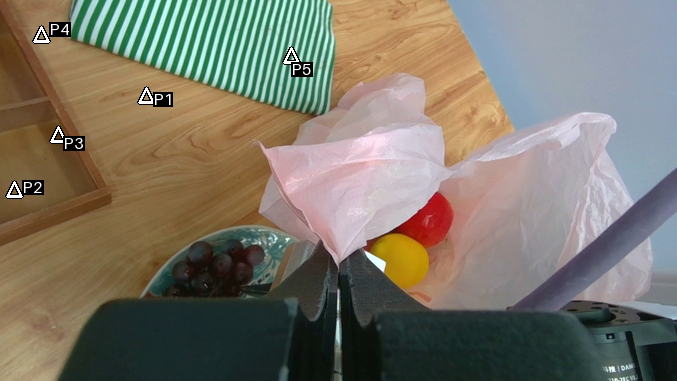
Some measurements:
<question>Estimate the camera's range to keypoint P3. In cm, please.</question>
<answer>31.2</answer>
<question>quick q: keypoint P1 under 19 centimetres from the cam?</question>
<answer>No</answer>
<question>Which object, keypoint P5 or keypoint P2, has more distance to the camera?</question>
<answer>keypoint P5</answer>
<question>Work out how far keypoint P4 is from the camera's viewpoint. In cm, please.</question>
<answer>32.5</answer>
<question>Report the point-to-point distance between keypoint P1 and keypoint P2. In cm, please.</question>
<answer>14.1</answer>
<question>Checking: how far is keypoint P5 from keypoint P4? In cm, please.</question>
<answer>25.4</answer>
